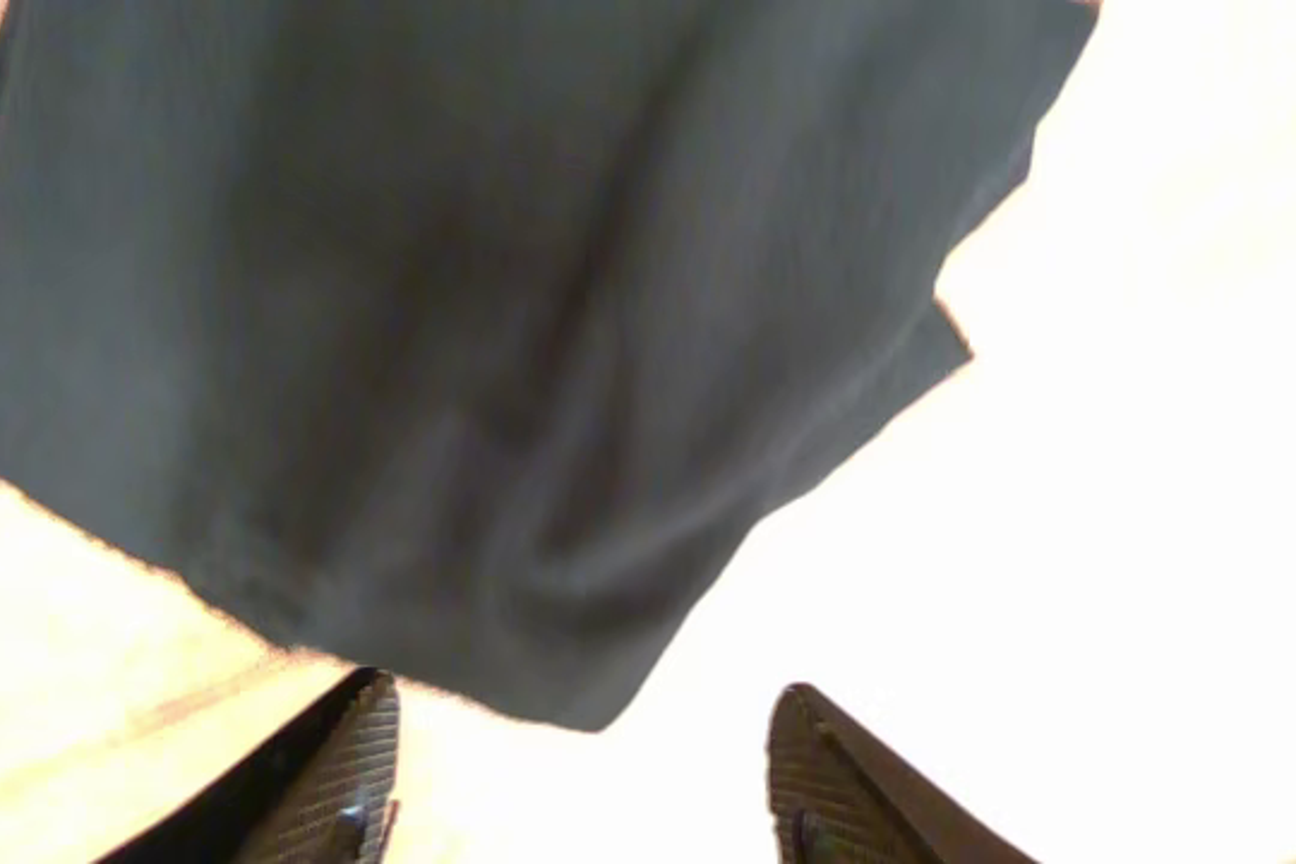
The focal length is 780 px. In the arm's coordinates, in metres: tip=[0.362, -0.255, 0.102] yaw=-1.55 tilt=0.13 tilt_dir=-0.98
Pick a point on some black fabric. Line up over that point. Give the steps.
Black fabric: at (438, 310)
Going straight down, the gripper lands at: (549, 477)
Gap right in the image ≈ -0.021 m
Gap up in the image ≈ 0.030 m
Image right, in the arm's axes = (cos(yaw), sin(yaw)) = (cos(-1.55), sin(-1.55)) = (0.021, -1.000)
Image up, in the arm's axes = (-sin(yaw), cos(yaw)) = (1.000, 0.021)
Move = gap right · image right + gap up · image up = -0.021 · (0.021, -1.000) + 0.030 · (1.000, 0.021) = (0.030, 0.022) m
Target = tip + move = (0.362, -0.255) + (0.030, 0.022) = (0.392, -0.233) m
Distance to move = √(0.030² + 0.022²) = 0.037 m
Already lined up (within 0.02 m)? 0.037 ≥ 0.02, so no
